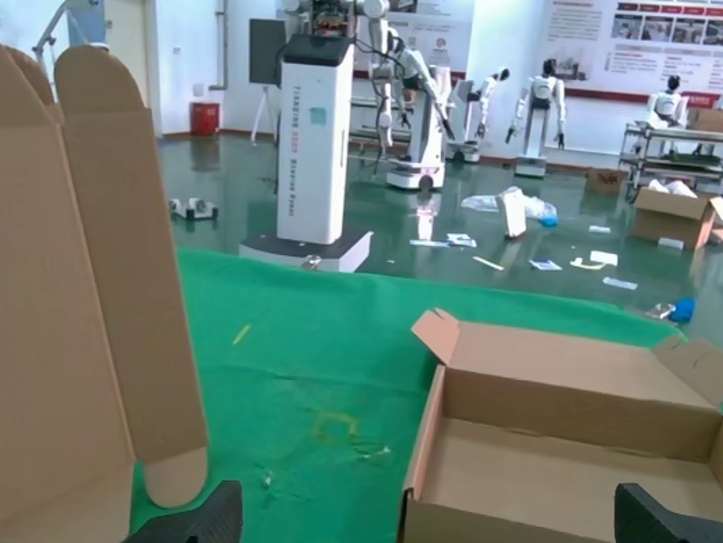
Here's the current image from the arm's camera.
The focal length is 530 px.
(1) From where this photo was taken, how far away is the paper box at (589, 477) (feet)? Tell me briefly.
Solution: Close to 1.4 feet.
(2) Give me the depth of the point at (204, 202). [feet] Tell me briefly.
Solution: Around 12.5 feet.
(3) Of the point at (204, 226) and the point at (204, 179), which is a longer way from the camera? Tell me briefly.
Solution: The point at (204, 179) is further.
